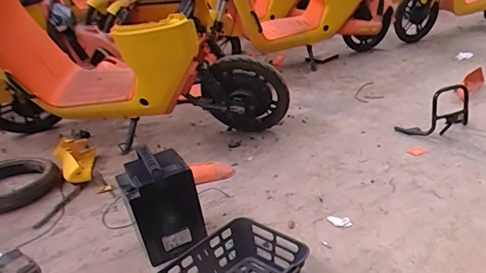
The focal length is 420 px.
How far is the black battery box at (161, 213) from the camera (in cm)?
116.8
